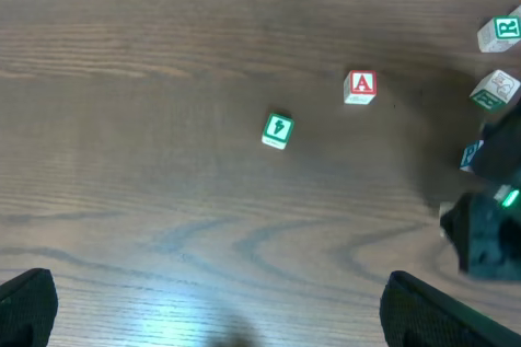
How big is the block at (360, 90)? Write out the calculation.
Actual span ≈ 3.7 cm
Edges: (360, 71), (360, 103)
Span in the image = 103 - 71 = 32 px
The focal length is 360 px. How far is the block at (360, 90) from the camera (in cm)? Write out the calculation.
Depth = focal length × actual span / span in the image = 360 × 3.7 / 32 = 41.6 cm
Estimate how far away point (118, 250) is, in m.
0.43
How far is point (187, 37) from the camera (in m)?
0.48
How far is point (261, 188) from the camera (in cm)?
43.1
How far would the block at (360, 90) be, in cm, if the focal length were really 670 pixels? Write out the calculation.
Depth = focal length × actual span / span in the image = 670 × 3.7 / 32 = 77.5 cm
